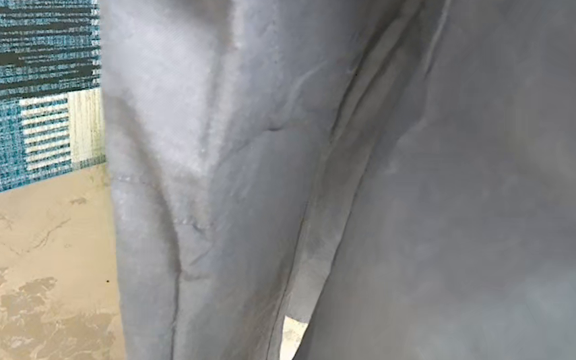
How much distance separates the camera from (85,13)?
25.97 inches

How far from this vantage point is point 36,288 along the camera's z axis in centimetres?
50.3

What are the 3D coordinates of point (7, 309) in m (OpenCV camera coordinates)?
(-0.301, 0.131, 0.472)

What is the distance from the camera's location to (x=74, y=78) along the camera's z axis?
68.3 centimetres

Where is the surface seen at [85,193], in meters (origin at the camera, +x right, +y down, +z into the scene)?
(-0.300, 0.021, 0.666)

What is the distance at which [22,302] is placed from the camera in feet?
1.583

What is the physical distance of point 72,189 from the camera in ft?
2.185

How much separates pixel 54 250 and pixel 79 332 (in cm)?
13.3

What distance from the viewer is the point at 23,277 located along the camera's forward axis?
511 mm

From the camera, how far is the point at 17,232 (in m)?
0.568

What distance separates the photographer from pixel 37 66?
2.080 ft

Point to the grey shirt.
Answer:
[572, 180]
